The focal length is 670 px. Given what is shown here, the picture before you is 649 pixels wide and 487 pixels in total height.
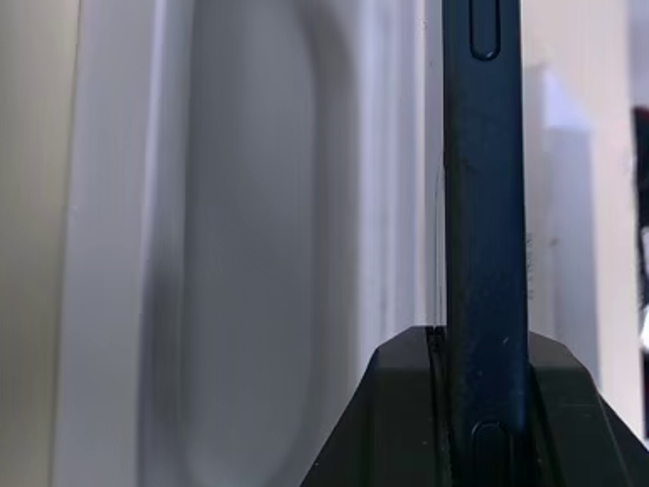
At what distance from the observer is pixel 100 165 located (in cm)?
11.7

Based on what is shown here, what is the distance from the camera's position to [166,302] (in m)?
0.122

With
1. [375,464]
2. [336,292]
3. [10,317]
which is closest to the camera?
[375,464]

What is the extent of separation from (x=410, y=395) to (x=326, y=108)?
0.124 m

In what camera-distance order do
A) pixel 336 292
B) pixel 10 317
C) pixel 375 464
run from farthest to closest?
pixel 336 292 > pixel 10 317 > pixel 375 464

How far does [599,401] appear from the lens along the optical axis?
0.070 meters

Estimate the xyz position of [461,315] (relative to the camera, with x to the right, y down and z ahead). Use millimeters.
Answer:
(14, 8, 69)

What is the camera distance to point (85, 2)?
0.401ft

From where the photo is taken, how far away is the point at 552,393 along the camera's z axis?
2.79 inches

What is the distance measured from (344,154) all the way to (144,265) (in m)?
0.087

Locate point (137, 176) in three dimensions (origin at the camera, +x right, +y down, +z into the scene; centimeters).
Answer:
(-3.1, -1.1, 11.7)

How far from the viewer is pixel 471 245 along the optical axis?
70 mm

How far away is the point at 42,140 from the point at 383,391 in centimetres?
7.3

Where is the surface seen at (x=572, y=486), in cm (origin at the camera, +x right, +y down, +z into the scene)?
(2.3, 2.2, 5.8)

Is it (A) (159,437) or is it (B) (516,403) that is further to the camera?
(A) (159,437)

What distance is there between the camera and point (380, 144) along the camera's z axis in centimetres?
19.9

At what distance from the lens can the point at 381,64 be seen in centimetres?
20.7

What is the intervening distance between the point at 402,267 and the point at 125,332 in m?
0.103

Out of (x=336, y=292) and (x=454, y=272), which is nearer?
(x=454, y=272)

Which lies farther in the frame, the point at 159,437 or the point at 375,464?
the point at 159,437

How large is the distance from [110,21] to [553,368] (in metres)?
0.095

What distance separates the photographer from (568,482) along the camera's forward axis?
58mm

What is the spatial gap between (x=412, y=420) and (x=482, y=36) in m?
0.044
